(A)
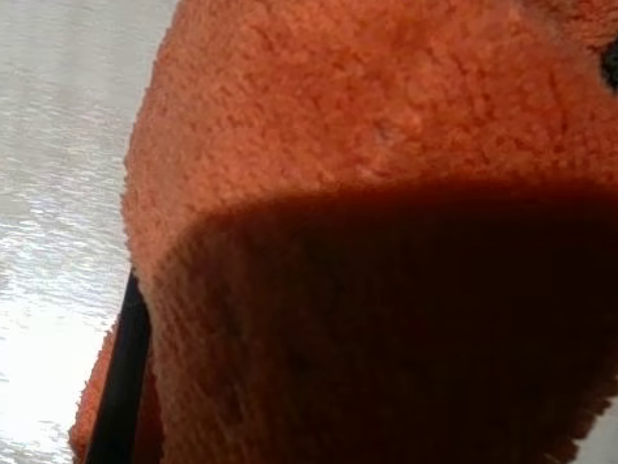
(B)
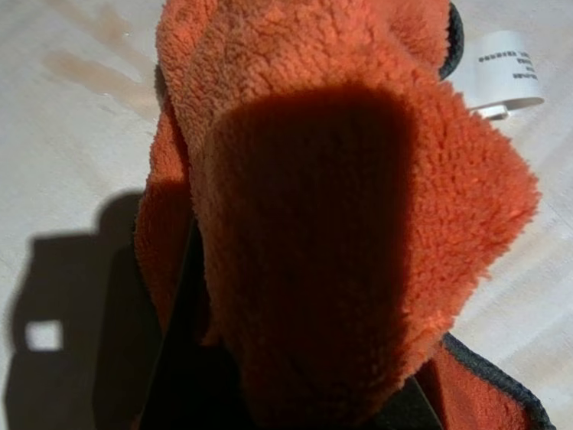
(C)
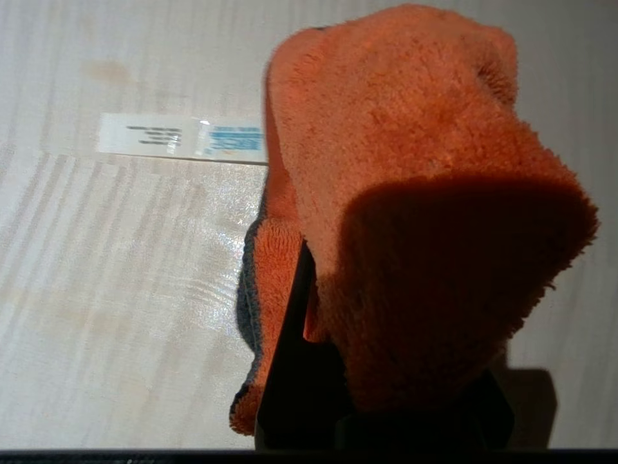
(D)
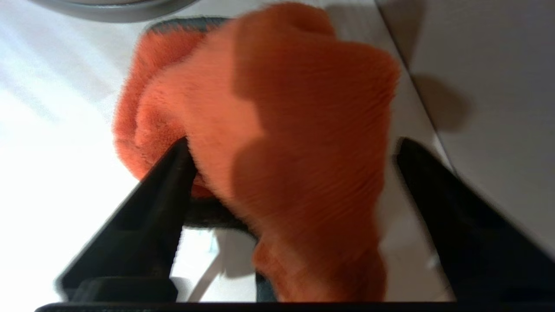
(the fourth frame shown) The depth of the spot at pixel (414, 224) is 6.8 in.
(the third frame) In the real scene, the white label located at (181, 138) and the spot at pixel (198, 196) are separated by 1.2 in, point to point.
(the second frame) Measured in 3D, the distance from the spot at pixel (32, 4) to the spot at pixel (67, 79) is 1.2 in.
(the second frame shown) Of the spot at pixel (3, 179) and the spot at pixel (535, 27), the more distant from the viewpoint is the spot at pixel (535, 27).
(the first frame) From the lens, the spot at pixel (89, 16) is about 5.4 in away.
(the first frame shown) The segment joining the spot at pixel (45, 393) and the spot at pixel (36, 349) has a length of 0.3 in.
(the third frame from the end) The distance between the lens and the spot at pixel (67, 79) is 6.2 in.
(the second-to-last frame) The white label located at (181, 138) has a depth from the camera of 8.0 in.
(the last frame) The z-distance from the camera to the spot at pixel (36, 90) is 5.2 in.
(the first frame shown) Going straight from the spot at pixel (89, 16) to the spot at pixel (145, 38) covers 0.4 in.
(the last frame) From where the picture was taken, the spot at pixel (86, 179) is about 5.6 in away.
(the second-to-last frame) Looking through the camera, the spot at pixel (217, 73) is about 8.2 in away.
